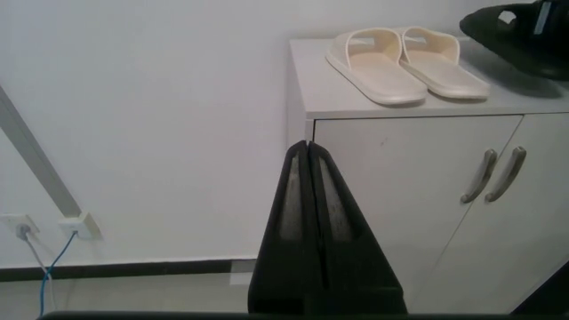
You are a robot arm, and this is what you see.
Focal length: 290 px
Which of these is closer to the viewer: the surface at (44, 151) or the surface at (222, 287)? the surface at (44, 151)
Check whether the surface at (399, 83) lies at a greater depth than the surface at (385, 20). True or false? false
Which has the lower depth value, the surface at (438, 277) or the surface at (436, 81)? the surface at (436, 81)
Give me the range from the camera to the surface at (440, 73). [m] 0.396 metres
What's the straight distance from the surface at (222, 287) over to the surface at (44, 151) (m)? 0.678 metres
